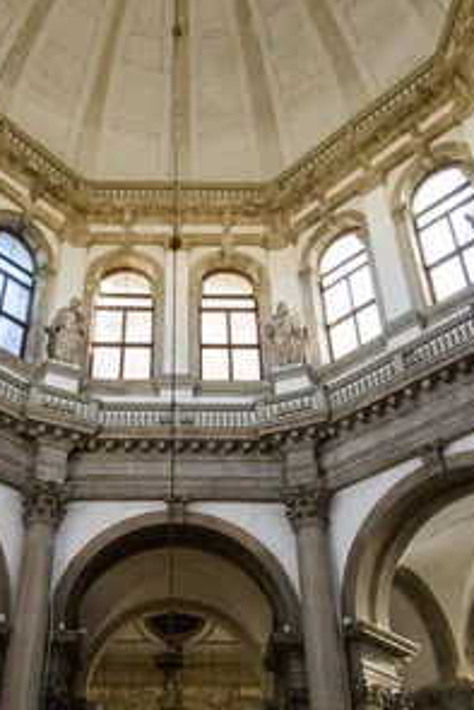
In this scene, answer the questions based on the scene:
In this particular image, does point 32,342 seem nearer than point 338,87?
Yes

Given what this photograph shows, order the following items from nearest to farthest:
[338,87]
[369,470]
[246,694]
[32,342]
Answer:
[369,470], [32,342], [338,87], [246,694]

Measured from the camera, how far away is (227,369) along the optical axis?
19.5m

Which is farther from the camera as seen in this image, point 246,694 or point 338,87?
point 246,694

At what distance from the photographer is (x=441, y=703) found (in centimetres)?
1794

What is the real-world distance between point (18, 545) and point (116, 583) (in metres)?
3.63

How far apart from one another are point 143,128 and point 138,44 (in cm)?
224

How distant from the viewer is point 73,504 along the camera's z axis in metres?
16.0

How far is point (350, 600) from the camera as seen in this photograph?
14626 mm

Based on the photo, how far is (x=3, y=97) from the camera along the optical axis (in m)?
21.3

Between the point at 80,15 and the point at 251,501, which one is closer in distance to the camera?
the point at 251,501

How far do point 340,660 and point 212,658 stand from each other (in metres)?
13.5

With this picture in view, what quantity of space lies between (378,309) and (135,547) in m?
7.31

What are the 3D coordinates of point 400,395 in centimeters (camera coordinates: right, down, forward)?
(304, 80, 1581)

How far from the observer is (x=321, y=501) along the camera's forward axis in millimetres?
15774

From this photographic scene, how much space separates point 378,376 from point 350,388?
0.66 metres

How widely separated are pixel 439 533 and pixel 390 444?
2.89 meters

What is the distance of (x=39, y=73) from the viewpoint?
22.2 meters

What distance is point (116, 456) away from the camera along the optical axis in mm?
16632

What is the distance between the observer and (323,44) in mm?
22666

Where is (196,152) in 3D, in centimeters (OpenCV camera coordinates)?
(-115, -546, 2336)

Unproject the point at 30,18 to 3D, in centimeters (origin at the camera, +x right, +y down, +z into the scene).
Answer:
(-530, -852, 2180)

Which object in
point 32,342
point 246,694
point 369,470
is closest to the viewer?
point 369,470
